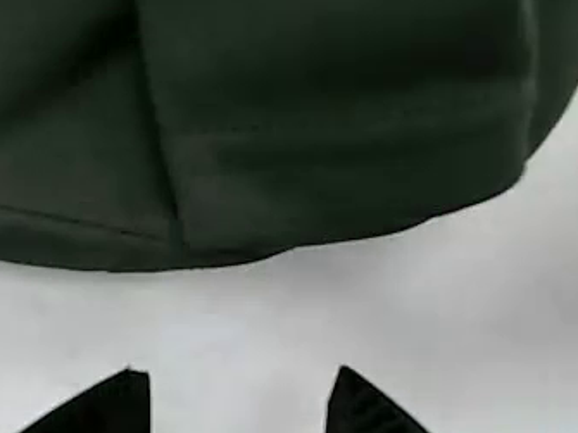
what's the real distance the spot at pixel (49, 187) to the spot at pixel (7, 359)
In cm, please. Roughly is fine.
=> Around 5 centimeters.
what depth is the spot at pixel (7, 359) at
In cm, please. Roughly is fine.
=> Its depth is about 18 centimeters.
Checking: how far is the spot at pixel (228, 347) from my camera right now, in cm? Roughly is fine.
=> I'd say 18 centimeters.
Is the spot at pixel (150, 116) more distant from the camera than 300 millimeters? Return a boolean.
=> False
